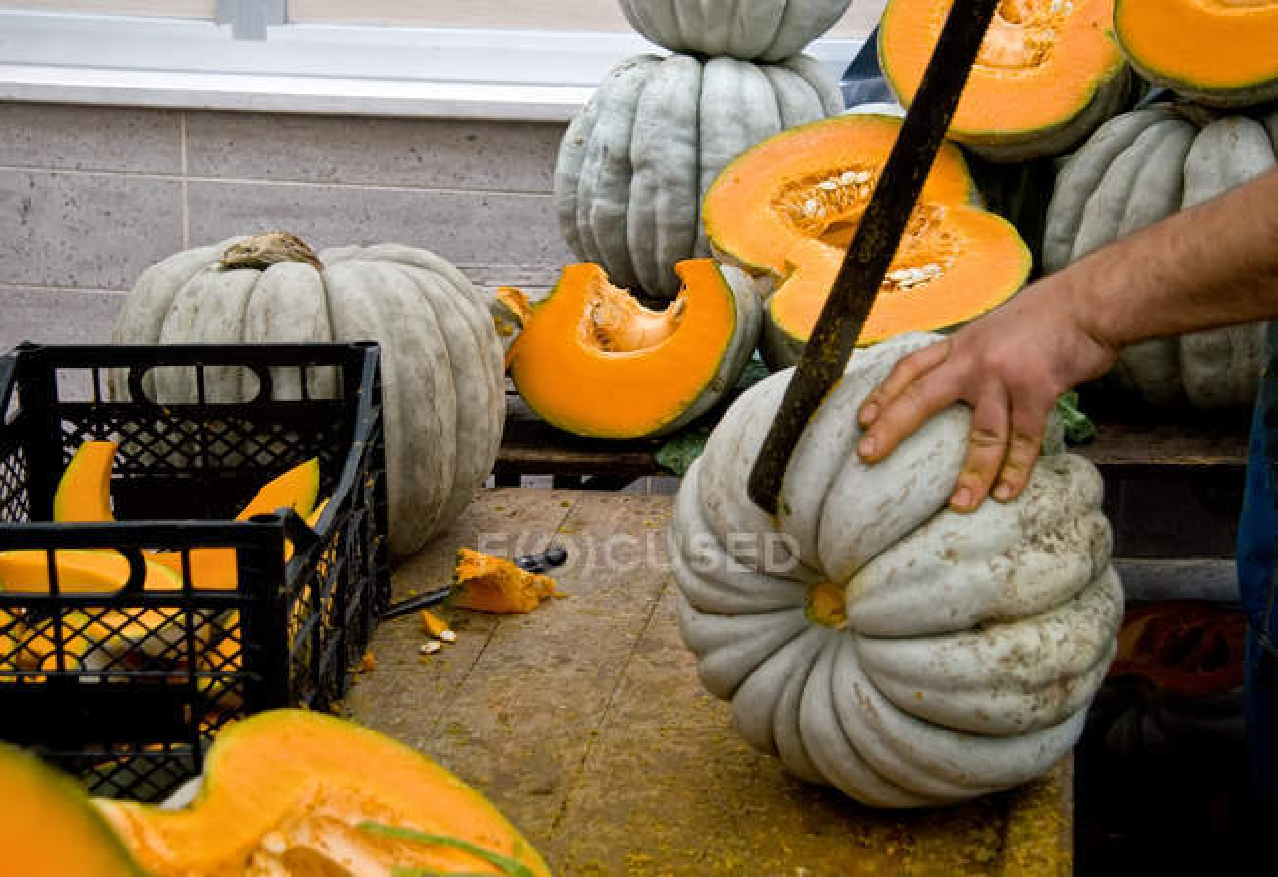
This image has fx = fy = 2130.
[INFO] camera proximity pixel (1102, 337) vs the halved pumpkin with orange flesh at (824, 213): pixel (1102, 337)
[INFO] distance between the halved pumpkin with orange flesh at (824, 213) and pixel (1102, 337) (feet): 3
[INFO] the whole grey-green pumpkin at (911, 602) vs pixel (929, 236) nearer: whole grey-green pumpkin at (911, 602)
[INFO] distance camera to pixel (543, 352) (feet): 8
